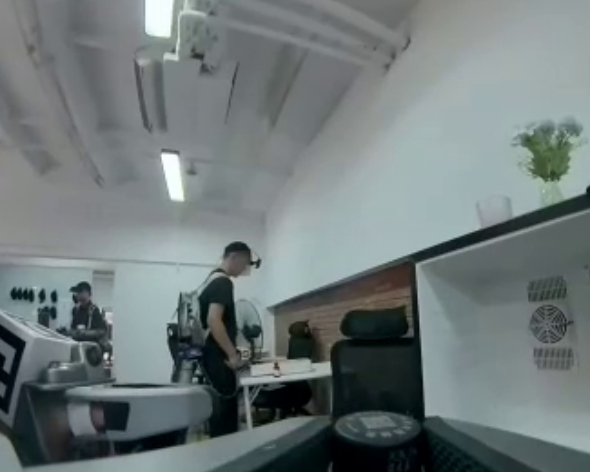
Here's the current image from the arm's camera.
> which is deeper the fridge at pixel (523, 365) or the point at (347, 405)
point at (347, 405)
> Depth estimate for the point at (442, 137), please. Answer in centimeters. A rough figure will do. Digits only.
119
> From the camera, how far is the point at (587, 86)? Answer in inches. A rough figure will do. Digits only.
20
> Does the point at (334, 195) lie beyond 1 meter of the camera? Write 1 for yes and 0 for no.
1
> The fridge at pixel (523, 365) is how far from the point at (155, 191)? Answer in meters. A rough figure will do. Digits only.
5.79
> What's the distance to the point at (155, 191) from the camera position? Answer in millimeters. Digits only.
5192
